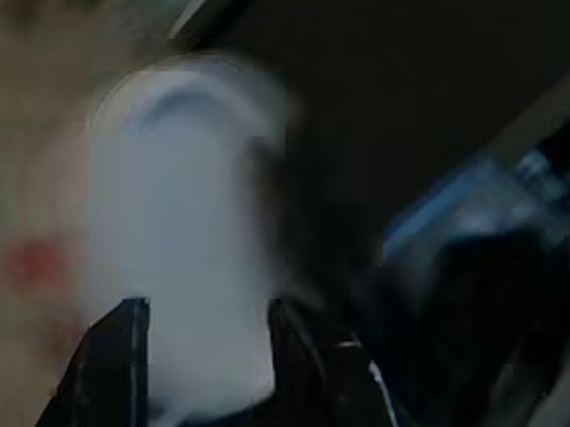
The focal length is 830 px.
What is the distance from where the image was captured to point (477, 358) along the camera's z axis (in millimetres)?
224

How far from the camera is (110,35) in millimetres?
806

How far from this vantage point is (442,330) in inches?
9.10

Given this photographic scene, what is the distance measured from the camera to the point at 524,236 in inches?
9.13

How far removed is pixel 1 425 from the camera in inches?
12.92

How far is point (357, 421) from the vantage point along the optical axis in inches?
3.22

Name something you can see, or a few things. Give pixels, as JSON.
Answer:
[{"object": "white tub", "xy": [178, 224]}]

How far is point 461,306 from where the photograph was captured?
230mm
